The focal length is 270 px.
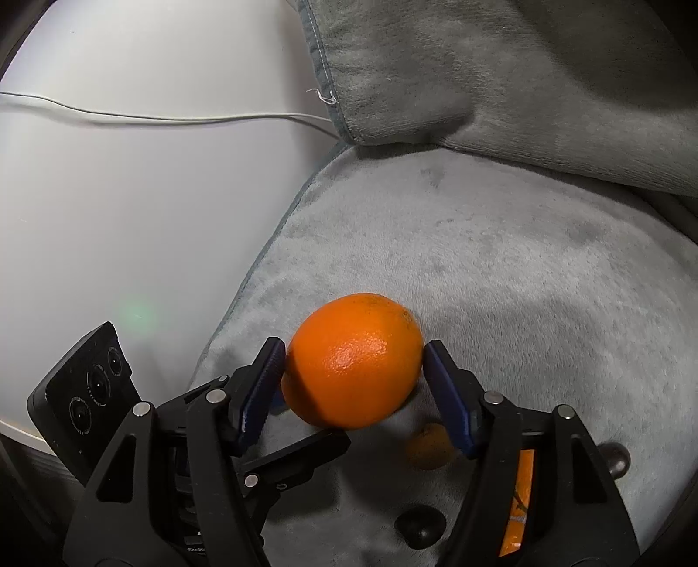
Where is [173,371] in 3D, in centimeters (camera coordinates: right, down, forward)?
(-19.9, 10.8, 23.9)

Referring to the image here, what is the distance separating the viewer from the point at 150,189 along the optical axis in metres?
0.165

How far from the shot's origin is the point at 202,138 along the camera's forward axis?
175 mm

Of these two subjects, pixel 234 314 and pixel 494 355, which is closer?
pixel 494 355

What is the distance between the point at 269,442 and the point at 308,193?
8.49 inches

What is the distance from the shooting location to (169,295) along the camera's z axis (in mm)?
212

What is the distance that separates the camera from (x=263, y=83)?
0.594ft

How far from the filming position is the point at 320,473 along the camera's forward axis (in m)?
0.137

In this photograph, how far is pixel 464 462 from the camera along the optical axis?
4.09 inches

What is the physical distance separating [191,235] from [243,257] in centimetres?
5.9

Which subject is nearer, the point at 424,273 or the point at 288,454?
the point at 288,454

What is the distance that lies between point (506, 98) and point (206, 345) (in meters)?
0.334

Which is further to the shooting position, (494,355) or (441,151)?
(441,151)

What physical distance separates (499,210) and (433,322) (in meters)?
0.078

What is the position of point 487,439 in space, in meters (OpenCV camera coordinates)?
(0.038, 0.045, 0.057)

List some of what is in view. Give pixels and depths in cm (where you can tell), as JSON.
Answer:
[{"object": "white cable", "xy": [173, 119]}, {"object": "dark round fruit", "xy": [419, 526]}, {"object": "small yellowish fruit", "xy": [429, 445], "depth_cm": 10.6}]

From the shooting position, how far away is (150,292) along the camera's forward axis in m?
0.197

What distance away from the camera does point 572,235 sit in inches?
4.34
